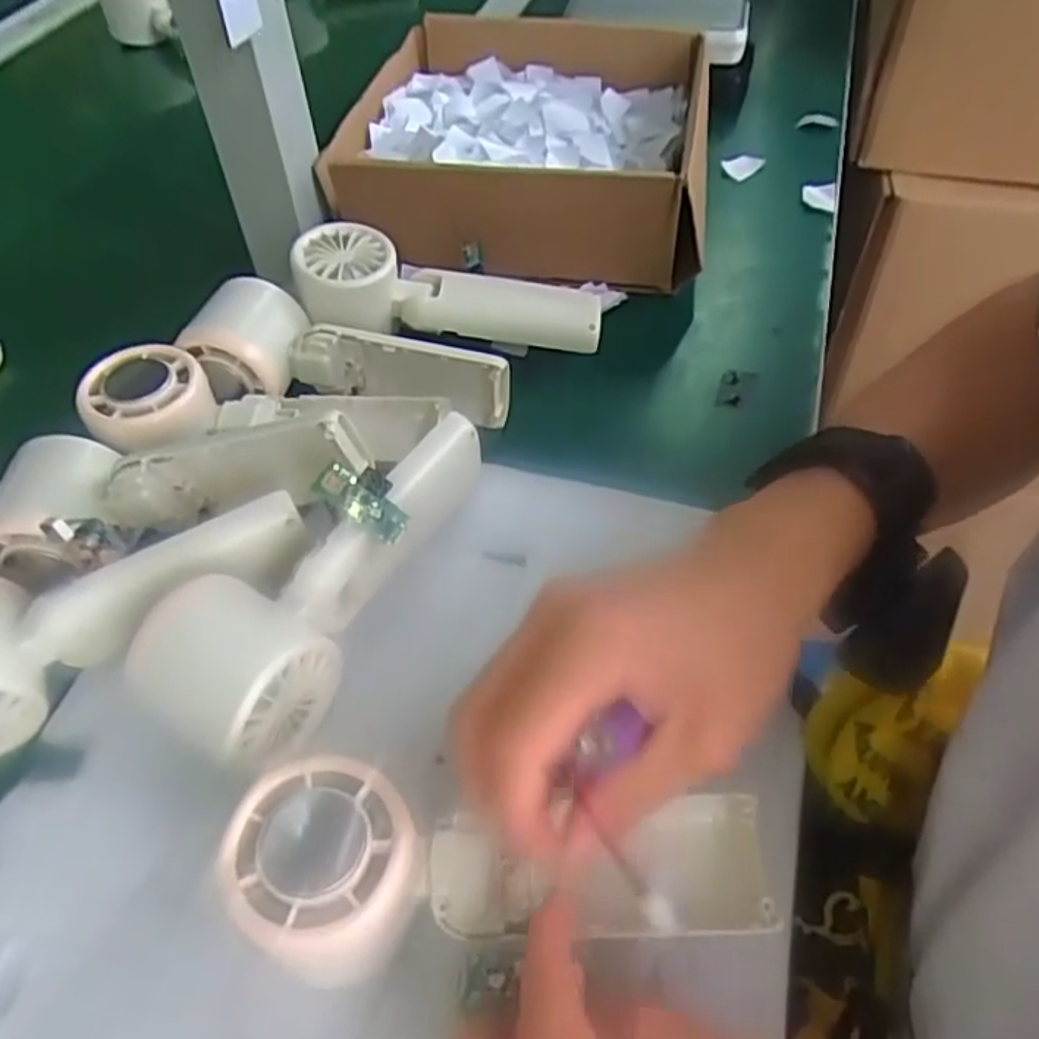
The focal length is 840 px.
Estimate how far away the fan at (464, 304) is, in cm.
45.1
